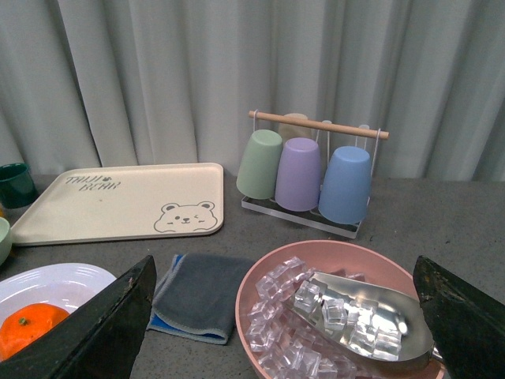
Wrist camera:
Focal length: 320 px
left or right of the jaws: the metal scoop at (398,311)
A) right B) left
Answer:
A) right
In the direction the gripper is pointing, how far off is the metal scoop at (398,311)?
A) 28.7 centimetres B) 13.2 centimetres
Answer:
B) 13.2 centimetres
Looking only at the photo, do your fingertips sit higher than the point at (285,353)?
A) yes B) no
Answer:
A) yes
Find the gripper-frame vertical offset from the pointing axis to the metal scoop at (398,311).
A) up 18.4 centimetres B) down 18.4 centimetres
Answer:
B) down 18.4 centimetres
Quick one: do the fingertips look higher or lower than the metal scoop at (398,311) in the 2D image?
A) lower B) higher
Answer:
B) higher
